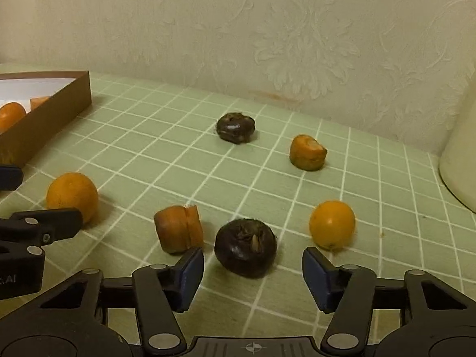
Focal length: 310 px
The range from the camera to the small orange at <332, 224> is 19.9 centimeters.
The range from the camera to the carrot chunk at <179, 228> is 17.8 centimeters.
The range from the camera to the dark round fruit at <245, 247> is 17.9 centimeters.
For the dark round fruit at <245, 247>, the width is 3.9 centimeters.
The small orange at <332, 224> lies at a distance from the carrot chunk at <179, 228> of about 9.9 centimeters.
